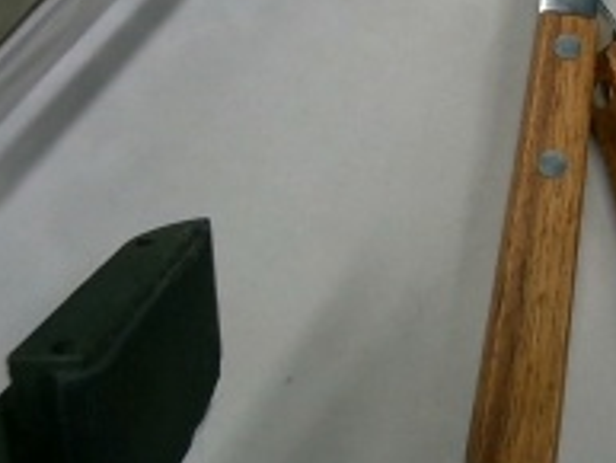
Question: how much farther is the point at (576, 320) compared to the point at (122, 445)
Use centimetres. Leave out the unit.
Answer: 6.8

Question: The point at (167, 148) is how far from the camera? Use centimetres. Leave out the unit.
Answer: 15.7

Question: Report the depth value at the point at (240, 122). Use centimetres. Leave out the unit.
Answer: 15.8

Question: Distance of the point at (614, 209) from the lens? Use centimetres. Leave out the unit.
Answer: 14.5

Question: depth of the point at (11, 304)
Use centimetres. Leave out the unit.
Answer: 14.8

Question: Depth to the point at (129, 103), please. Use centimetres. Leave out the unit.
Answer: 16.1

